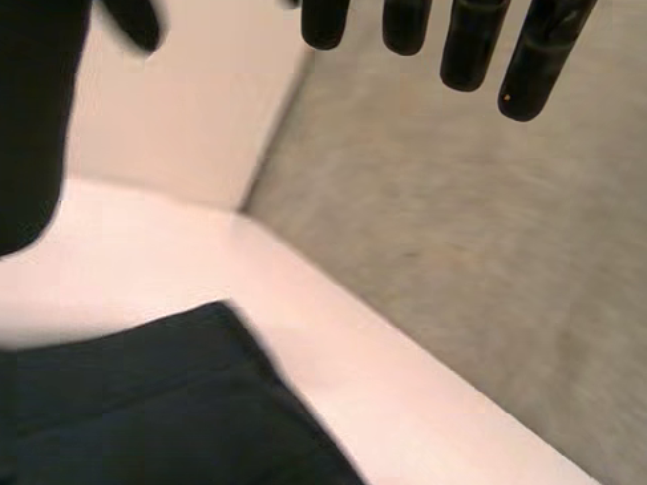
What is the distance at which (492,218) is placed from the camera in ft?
2.25

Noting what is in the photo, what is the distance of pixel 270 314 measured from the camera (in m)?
0.59

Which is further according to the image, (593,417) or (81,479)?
(593,417)

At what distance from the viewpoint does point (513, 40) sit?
2.247ft

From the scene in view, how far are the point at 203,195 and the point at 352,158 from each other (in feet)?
0.89

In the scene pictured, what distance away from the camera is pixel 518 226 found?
662mm

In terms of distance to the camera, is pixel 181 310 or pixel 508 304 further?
pixel 508 304

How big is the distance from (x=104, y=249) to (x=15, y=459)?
311 millimetres

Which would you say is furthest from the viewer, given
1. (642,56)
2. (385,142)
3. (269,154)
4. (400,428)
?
(269,154)

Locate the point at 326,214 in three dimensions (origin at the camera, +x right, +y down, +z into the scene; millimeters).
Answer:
(4, -47, 866)

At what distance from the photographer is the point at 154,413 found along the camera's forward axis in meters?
0.34

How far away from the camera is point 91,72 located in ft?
2.27

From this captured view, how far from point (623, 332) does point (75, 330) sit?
54.7 cm

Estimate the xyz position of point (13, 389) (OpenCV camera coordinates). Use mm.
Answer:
(-184, 88, 308)

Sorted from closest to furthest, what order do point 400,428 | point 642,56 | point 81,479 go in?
point 81,479 → point 400,428 → point 642,56

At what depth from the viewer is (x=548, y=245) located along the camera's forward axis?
637 mm

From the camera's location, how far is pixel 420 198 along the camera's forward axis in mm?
757

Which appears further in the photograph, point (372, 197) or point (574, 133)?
point (372, 197)

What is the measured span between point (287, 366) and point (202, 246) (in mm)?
265

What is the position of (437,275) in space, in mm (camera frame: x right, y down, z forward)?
(156, 45, 727)

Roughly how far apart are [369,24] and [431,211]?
13.41 inches

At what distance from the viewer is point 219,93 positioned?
2.748ft

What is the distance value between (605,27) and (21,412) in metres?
0.70
